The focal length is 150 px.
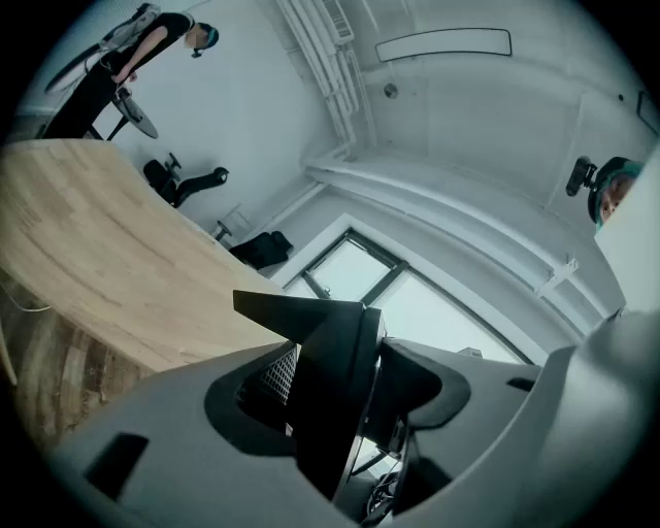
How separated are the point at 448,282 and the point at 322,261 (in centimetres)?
150.5

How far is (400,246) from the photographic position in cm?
149.7

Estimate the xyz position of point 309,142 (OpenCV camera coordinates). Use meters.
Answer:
(-0.396, -2.003, 2.177)

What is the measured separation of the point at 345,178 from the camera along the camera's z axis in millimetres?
1842

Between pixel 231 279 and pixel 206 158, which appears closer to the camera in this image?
pixel 231 279

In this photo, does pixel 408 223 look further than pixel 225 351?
Yes

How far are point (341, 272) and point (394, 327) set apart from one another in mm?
895

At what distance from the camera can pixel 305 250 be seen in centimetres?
195.4

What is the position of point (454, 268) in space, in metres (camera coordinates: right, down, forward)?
(1.025, 0.037, 1.141)

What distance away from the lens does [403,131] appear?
1804 mm

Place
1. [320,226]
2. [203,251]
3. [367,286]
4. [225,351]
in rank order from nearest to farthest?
[225,351] → [203,251] → [367,286] → [320,226]

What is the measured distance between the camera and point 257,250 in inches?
70.20

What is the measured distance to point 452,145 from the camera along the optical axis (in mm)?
1436

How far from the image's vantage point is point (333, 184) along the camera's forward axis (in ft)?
6.694

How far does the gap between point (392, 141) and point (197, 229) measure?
2867mm

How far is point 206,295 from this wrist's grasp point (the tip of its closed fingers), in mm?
535

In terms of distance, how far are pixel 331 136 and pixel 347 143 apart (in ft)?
1.718

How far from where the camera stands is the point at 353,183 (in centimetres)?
172.4

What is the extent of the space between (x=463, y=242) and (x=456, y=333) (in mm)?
827

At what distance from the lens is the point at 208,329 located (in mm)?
339

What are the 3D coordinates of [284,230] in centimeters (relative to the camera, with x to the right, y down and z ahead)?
(-76.4, -51.9, 230.3)

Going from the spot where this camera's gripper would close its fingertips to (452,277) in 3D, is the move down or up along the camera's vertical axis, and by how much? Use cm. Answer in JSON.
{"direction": "down", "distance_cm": 6.1}

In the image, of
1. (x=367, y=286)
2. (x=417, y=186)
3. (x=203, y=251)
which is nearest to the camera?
(x=203, y=251)

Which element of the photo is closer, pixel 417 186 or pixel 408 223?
pixel 417 186

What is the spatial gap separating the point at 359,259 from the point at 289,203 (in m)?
1.333

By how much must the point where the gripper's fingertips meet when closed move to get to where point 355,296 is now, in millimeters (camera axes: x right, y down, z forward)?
(232, 311, 1618)

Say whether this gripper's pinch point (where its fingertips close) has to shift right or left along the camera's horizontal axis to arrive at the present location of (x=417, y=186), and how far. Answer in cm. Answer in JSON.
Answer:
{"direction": "right", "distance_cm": 64.4}
